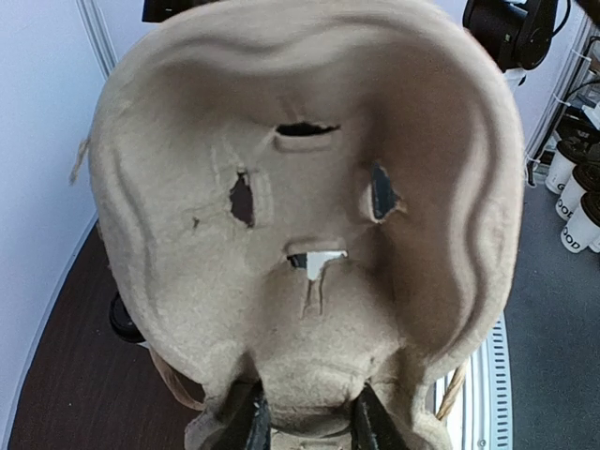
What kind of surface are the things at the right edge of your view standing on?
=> A dark grey, flat surface
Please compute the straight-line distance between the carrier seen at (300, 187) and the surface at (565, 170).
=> 0.743m.
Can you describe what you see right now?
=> I see a molded brown cardboard-pulp carrier with slits in it, held up close by my black gripper fingers, with some white paper cups on a dark grey surface at the right.
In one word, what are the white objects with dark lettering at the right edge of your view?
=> Cups
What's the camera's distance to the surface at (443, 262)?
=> 0.076m.
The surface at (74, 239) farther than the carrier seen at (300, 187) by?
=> 0.465m.
